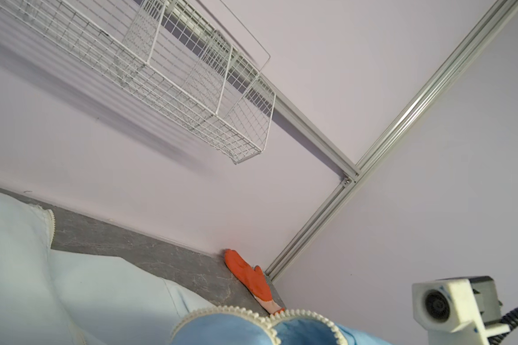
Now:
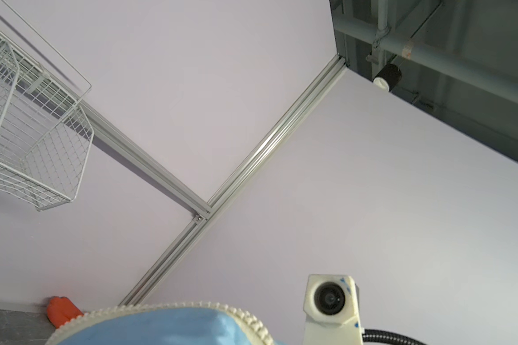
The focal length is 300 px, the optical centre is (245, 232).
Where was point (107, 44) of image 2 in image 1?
[283, 17]
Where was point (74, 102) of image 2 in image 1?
[257, 74]
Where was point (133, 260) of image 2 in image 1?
[286, 221]
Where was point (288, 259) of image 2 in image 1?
[454, 217]
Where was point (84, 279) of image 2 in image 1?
[248, 236]
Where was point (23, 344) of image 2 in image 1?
[213, 279]
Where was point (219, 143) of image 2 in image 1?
[373, 100]
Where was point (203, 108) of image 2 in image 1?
[360, 65]
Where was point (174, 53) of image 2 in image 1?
[337, 12]
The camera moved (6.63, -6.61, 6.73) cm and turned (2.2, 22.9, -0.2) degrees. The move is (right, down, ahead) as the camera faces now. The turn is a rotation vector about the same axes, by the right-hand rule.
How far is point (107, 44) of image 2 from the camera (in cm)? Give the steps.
Match in image 1: (283, 17)
Lens distortion: small, but non-square pixels can throw off triangulation
Depth by eye ≈ 46.4 cm
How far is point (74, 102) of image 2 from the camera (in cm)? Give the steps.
Match in image 1: (257, 74)
Lens distortion: small, but non-square pixels can throw off triangulation
Depth by eye ≈ 45.9 cm
